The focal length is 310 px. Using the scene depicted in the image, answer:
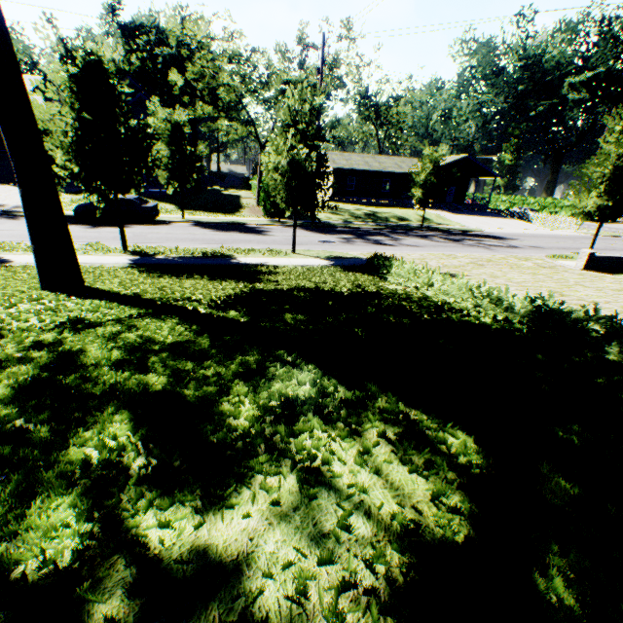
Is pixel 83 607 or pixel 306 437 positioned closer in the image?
pixel 83 607

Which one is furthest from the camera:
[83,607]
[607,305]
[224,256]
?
[224,256]

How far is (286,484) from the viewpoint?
2119 mm

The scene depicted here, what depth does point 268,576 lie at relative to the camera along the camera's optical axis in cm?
158

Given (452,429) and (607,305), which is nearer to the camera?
(452,429)

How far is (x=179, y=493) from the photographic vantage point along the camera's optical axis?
203 centimetres

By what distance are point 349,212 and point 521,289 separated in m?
24.1

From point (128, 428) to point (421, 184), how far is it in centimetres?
2646

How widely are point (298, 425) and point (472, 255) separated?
674 inches

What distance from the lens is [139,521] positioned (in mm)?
1802

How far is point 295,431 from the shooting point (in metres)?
2.53

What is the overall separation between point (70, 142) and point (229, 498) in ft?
41.7

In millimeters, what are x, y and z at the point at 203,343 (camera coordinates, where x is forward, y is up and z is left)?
(4133, -420, 1427)

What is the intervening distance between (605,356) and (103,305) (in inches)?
329

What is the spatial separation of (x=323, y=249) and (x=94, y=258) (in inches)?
385

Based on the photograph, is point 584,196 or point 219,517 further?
point 584,196

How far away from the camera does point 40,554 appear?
163cm

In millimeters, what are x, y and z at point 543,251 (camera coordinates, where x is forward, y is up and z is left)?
(19656, 3778, -14650)

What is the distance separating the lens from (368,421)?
277cm

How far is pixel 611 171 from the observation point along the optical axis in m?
15.9

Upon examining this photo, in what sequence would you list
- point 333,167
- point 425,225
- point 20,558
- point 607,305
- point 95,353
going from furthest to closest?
point 333,167
point 425,225
point 607,305
point 95,353
point 20,558

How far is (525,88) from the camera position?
7244 cm

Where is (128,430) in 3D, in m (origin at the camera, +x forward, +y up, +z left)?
(2.55, -0.97, 1.50)
